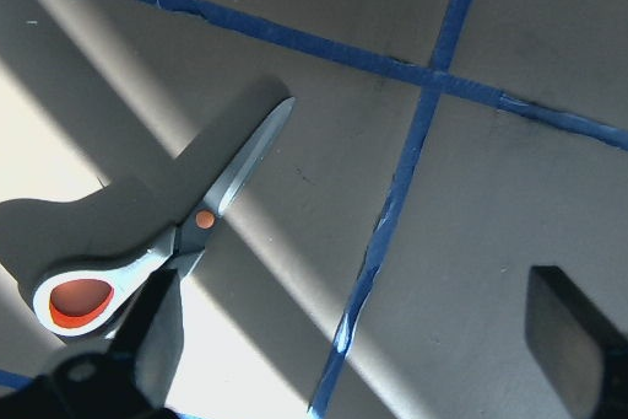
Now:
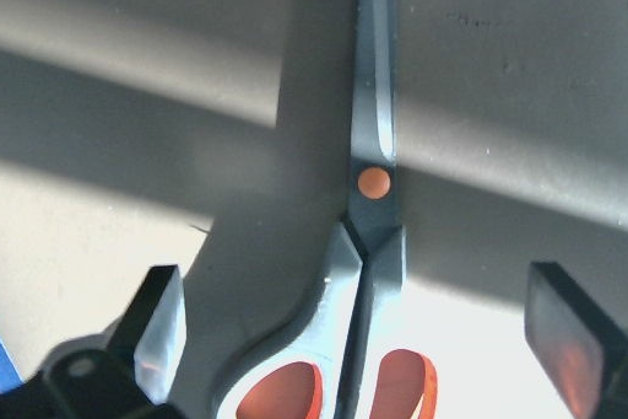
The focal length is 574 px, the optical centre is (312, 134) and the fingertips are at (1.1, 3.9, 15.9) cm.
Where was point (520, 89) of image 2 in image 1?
[304, 221]
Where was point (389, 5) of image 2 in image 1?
[268, 142]
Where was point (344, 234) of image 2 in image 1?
[173, 233]
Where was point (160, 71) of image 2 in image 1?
[135, 94]
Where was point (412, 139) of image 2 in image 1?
[238, 209]
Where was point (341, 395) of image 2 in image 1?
[117, 312]
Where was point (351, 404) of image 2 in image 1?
[118, 320]
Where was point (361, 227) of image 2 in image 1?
[184, 236]
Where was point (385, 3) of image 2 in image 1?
[267, 140]
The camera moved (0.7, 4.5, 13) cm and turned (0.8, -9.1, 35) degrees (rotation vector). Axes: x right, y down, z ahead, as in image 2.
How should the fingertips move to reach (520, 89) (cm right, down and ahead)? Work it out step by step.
Same point in image 1: (304, 221)
Lens distortion: small
Corrected for the turn = (304, 221) rotated by (-0.8, 9.1, -35) degrees = (445, 192)
Shift in y = 192 - 89 = 103 px
Pixels from centre = 192 - 134 = 58 px
Depth = (focal length * move down - pixels from centre * move ahead) / shift = (574 * 4.5 - 58 * 13) / 103 = (2583 - 754) / 103 = 1829 / 103 = 17.8 cm
Right of the camera = (x - centre x) * depth / focal length = (520 - 312) * 17.8 / 574 = 6.5 cm
Down from the camera = (y - centre y) * depth / focal length = (89 - 134) * 17.8 / 574 = -1.4 cm
From the fingertips = (right, down, depth) - fingertips = (6.5, -1.4, 17.8) - (1.1, 3.9, 15.9) = (5.4, -5.3, 1.9) cm
Would closing now pinch that exact spot? no
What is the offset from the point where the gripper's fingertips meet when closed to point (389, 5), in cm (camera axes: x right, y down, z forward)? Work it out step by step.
Same point in image 1: (268, 142)
Lens distortion: small
Corrected for the turn = (268, 142) rotated by (-0.8, 9.1, -35) degrees = (369, 146)
Shift in y = 146 - 5 = 141 px
Pixels from centre = 146 - 134 = 12 px
Depth = (focal length * move down - pixels from centre * move ahead) / shift = (574 * 4.5 - 12 * 13) / 141 = (2583 - 156) / 141 = 2427 / 141 = 17.2 cm
Right of the camera = (x - centre x) * depth / focal length = (389 - 312) * 17.2 / 574 = 2.3 cm
Down from the camera = (y - centre y) * depth / focal length = (5 - 134) * 17.2 / 574 = -3.9 cm
From the fingertips = (right, down, depth) - fingertips = (2.3, -3.9, 17.2) - (1.1, 3.9, 15.9) = (1.2, -7.8, 1.3) cm
Would closing now pinch that exact spot? no
